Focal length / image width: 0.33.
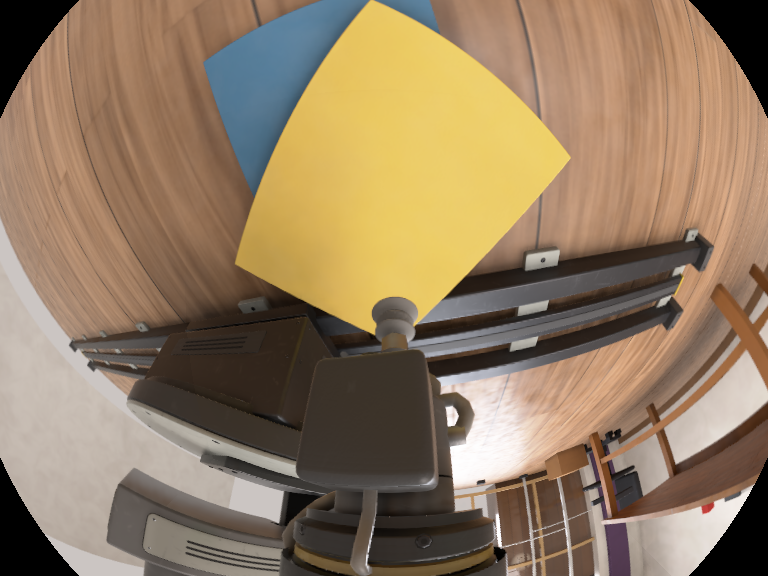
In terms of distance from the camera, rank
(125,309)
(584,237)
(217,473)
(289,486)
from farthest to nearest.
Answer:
(217,473), (125,309), (584,237), (289,486)

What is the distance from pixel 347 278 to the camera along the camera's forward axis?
0.926 feet

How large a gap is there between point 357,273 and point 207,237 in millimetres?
250

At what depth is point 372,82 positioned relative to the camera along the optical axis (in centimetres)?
16.1

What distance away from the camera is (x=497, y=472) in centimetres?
171.3

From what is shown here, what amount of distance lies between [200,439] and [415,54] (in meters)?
0.415

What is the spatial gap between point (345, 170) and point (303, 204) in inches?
2.14

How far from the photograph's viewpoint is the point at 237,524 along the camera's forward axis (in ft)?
0.627

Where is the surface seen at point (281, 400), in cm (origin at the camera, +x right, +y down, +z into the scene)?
(-9.9, 10.8, 21.3)

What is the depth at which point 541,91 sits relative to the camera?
7.23 inches

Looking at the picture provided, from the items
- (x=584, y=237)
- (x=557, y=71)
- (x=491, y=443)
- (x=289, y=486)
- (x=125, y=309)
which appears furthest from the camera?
(x=491, y=443)

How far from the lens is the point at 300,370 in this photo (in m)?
0.258

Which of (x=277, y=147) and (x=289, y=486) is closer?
(x=277, y=147)

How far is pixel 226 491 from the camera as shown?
11.552 ft

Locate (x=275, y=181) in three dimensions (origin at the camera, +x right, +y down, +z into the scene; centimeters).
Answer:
(-10.5, -10.3, 21.5)

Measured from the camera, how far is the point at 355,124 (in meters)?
0.185

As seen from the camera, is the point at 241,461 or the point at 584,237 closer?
the point at 241,461

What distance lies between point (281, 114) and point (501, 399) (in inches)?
30.74

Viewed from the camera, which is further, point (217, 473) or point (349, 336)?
point (217, 473)

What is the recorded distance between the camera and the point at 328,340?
38.9 centimetres

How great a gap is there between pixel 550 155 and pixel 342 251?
0.237 metres

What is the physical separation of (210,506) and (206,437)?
0.297 m

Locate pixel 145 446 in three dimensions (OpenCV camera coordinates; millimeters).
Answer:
(-4006, 2662, 2257)
